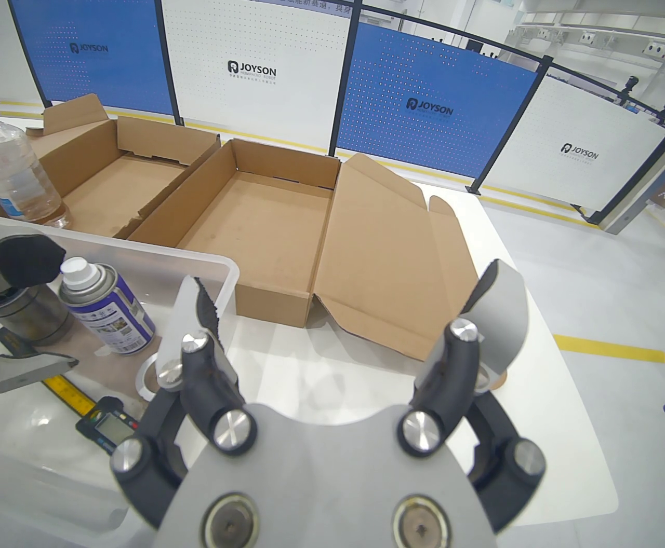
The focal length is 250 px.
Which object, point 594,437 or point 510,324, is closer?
point 510,324

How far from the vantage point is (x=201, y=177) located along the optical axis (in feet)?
1.27

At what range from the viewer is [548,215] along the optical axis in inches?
89.06

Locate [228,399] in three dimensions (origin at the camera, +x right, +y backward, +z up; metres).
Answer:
(-0.028, -0.065, -0.036)

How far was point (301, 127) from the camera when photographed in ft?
7.41

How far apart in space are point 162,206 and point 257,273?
0.15 metres

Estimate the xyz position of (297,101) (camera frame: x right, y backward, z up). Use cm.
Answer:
(-29.6, -210.6, 140.3)

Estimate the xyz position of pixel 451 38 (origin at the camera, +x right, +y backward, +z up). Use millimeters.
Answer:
(907, -1770, 1717)

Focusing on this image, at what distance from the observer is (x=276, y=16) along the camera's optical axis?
1705mm

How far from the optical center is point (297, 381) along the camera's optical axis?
0.26 m

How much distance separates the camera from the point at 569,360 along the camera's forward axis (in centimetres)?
119.2

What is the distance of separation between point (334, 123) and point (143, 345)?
2.37 metres

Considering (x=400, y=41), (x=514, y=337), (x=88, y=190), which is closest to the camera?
(x=514, y=337)

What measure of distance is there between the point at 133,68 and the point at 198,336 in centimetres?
307.7

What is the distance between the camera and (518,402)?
0.28 m

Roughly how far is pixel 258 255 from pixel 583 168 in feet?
10.21

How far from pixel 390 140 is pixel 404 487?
2.53 m

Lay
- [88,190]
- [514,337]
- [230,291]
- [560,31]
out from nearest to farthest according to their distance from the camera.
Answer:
[514,337] < [230,291] < [88,190] < [560,31]

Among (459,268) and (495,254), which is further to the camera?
(495,254)

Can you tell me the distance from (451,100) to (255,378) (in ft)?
8.04

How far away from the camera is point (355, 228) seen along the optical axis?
13.88 inches

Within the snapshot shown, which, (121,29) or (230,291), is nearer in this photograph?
(230,291)

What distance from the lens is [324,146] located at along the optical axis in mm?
2354
